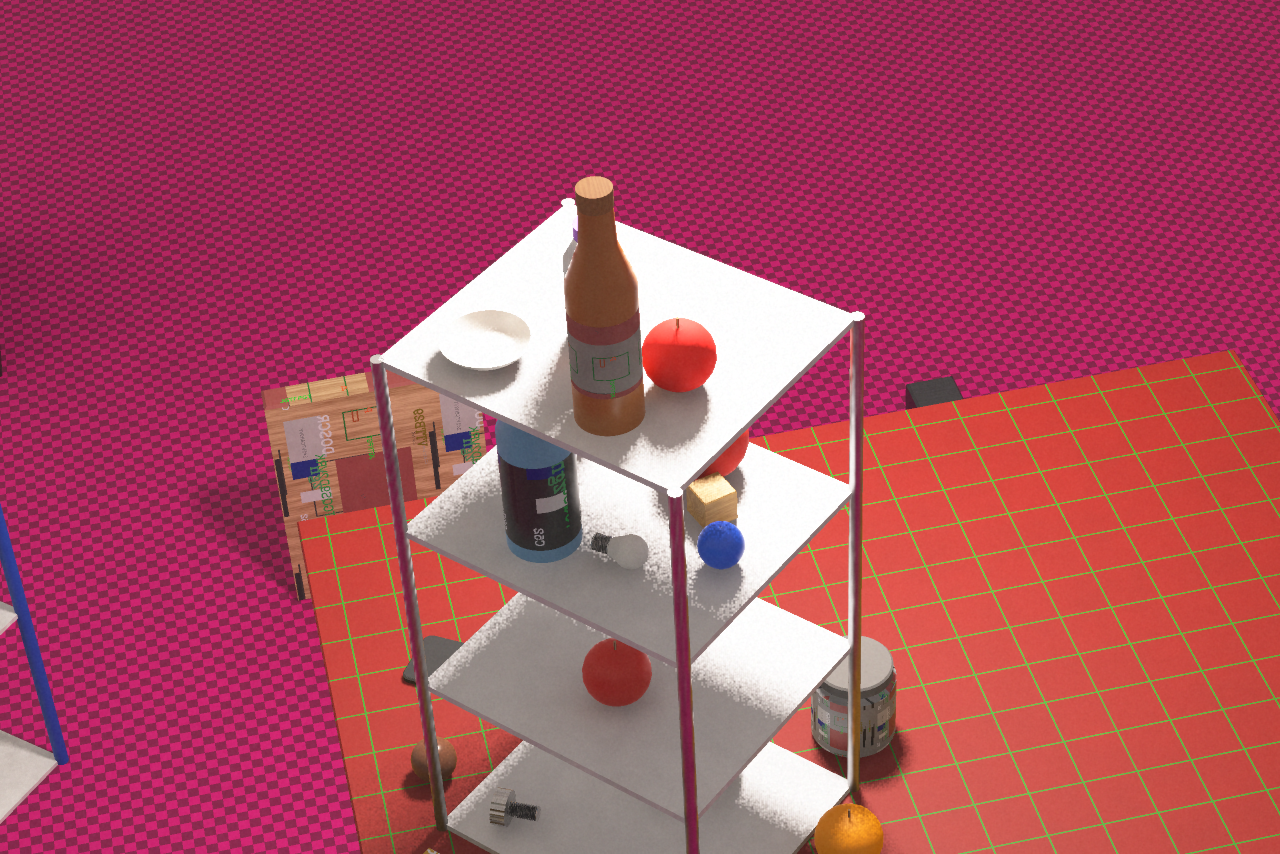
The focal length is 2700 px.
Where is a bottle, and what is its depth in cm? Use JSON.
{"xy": [538, 496], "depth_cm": 236.4}
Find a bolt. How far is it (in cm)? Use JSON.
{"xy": [510, 808], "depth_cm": 269.5}
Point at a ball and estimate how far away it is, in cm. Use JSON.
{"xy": [444, 758], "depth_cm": 274.1}
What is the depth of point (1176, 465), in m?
3.088
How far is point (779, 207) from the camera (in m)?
4.986
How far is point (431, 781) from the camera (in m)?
2.671
